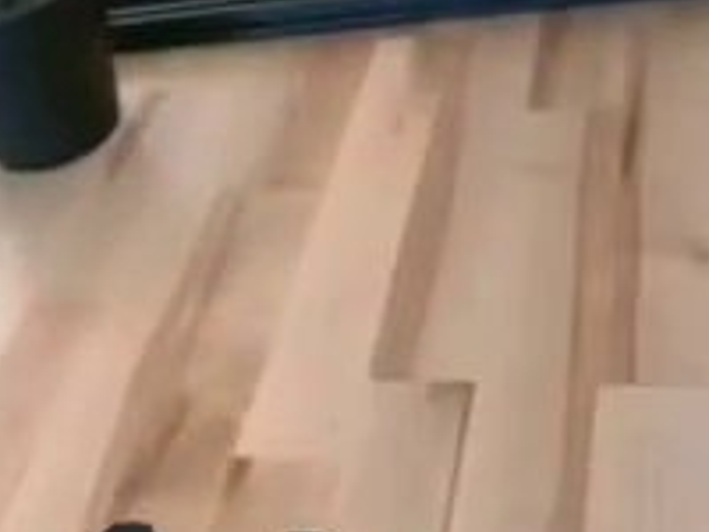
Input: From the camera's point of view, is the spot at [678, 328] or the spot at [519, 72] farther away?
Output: the spot at [519, 72]
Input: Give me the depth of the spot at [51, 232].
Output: 587 mm
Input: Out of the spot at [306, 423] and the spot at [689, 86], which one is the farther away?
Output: the spot at [689, 86]
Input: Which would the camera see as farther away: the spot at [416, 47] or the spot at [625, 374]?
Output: the spot at [416, 47]
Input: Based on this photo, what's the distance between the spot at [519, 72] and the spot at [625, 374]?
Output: 218 mm
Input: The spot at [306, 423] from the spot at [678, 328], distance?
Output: 143 mm
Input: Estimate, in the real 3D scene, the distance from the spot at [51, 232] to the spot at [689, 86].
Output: 314 mm
